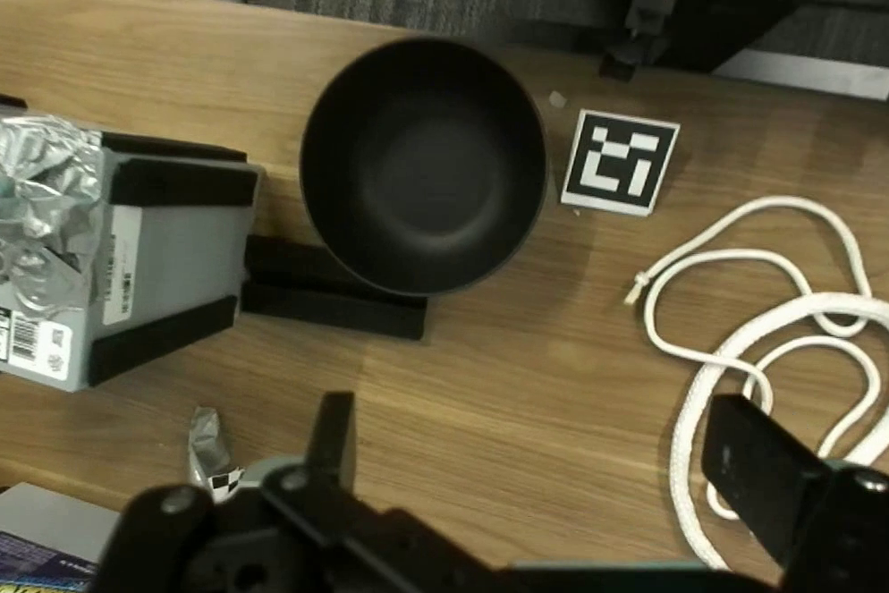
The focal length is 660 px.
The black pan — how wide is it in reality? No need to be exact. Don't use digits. seventeen centimetres
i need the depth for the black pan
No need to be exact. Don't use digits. forty-nine centimetres
